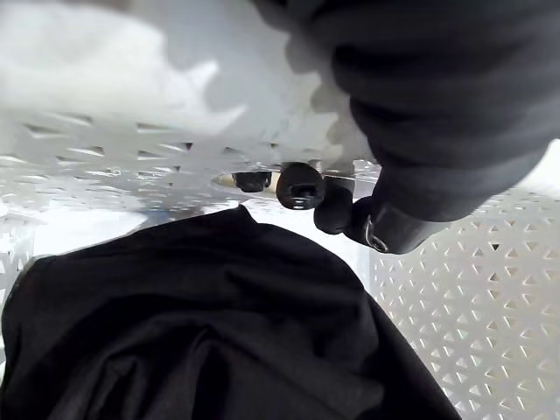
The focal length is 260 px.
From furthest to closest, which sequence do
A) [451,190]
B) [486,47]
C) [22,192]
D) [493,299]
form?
[493,299] → [22,192] → [451,190] → [486,47]

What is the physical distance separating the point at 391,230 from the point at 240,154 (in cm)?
5.6

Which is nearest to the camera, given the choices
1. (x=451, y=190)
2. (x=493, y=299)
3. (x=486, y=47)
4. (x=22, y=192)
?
(x=486, y=47)

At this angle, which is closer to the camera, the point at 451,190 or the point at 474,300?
the point at 451,190

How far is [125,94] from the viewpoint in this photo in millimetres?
57

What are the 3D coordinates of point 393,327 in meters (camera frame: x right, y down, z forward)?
(0.056, 0.059, 0.139)

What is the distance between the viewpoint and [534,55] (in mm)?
36

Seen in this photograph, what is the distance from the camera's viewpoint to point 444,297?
19.6 cm

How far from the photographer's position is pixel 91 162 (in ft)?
0.310

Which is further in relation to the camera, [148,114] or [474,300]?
[474,300]

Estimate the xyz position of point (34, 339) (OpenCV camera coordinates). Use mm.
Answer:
(-110, 54, 113)

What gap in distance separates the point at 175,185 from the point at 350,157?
0.276 ft

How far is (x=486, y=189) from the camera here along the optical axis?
60 mm

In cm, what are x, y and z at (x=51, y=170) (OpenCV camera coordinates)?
(-8.7, -1.7, 9.7)

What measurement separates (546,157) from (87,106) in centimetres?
13.8

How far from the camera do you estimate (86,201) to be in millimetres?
157

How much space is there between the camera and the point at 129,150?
8.5 cm

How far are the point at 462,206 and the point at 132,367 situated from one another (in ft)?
0.412

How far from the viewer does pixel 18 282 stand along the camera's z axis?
14.1 cm

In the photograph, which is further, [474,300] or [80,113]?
[474,300]

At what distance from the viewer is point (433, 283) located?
0.203 metres

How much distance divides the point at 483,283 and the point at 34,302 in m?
0.260

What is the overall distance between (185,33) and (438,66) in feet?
0.131
